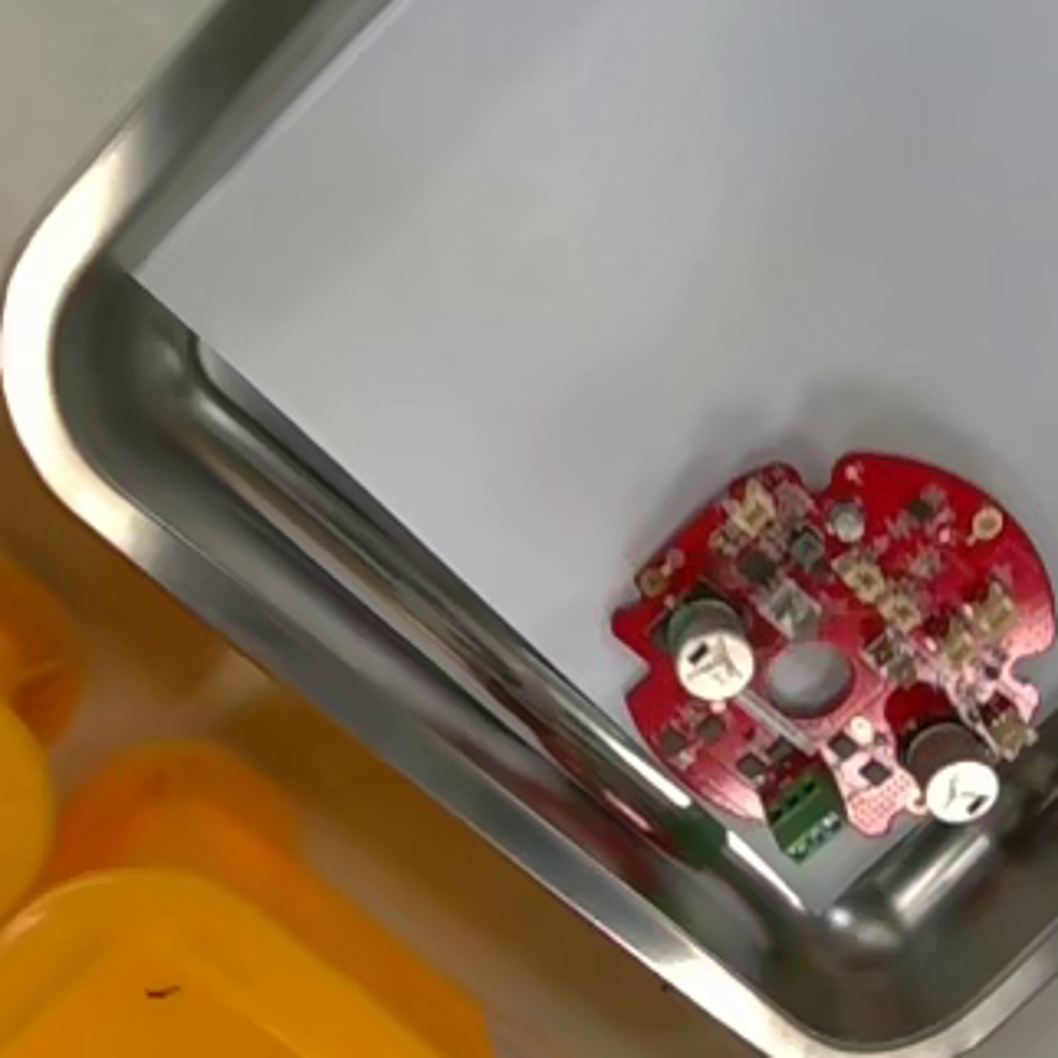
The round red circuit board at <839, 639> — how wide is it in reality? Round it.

about 9 centimeters

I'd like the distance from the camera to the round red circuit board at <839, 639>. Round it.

about 28 centimeters

